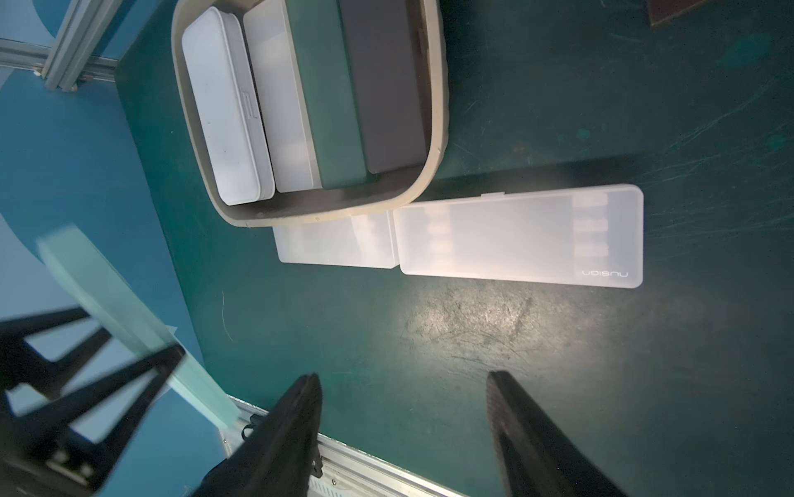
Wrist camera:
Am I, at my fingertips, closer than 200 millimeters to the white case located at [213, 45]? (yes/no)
no
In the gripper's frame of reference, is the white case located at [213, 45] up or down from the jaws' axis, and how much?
130 millimeters up
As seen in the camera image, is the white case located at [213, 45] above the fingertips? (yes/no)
yes
